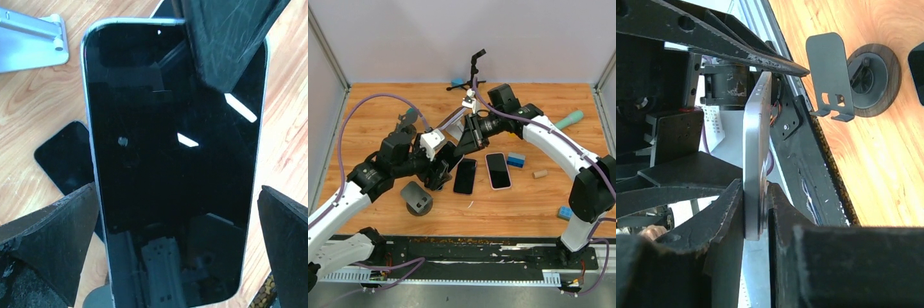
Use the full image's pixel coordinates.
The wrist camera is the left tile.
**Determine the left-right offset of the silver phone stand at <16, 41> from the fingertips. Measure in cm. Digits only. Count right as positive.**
-20.6

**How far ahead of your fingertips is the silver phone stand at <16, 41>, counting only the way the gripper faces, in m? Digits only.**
0.247

